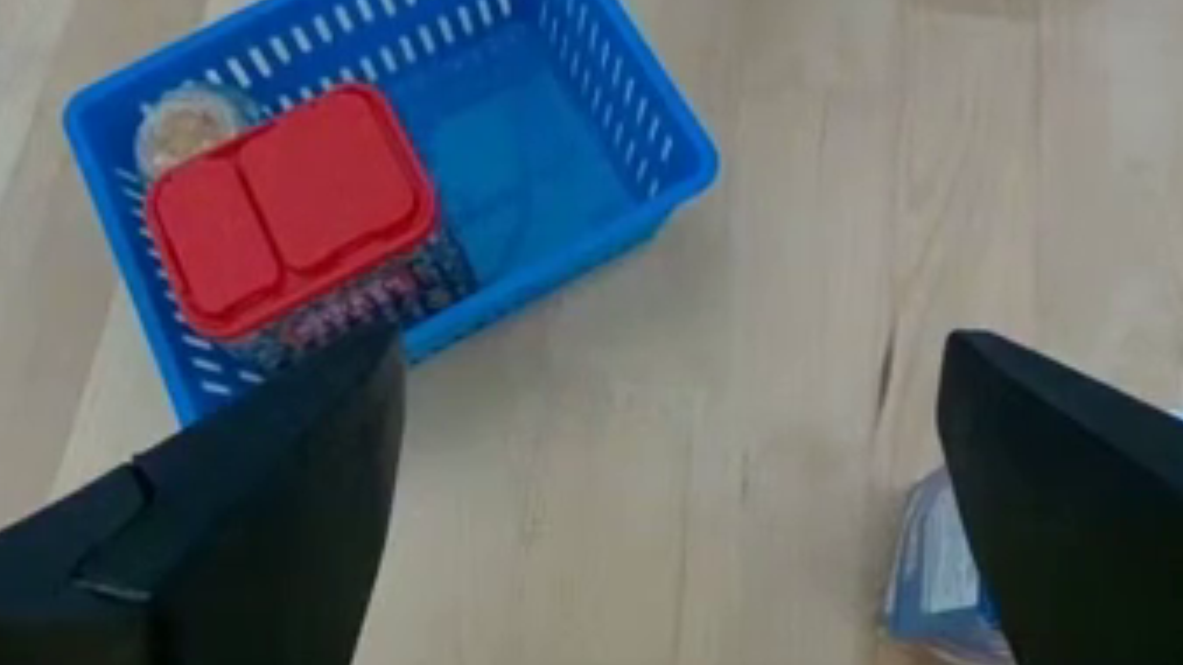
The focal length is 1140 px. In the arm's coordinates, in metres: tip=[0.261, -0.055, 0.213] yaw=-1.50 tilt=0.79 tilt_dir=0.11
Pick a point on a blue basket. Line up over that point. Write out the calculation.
Blue basket: pixel (554, 134)
Where the gripper would land: (635, 596)
Offset right in the picture ≈ -0.022 m
Offset up in the picture ≈ 0.139 m
Picture right, in the arm's axes = (cos(yaw), sin(yaw)) = (cos(-1.50), sin(-1.50)) = (0.071, -0.997)
Picture up, in the arm's axes = (-sin(yaw), cos(yaw)) = (0.997, 0.071)
Move = offset right × picture right + offset up × picture up = -0.022 × (0.071, -0.997) + 0.139 × (0.997, 0.071) = (0.137, 0.032) m
New position = tip + move = (0.261, -0.055) + (0.137, 0.032) = (0.398, -0.023) m
Length of the move = √(0.137² + 0.032²) = 0.141 m
Already lined up (within 0.02 m)? 0.141 ≥ 0.02, so no
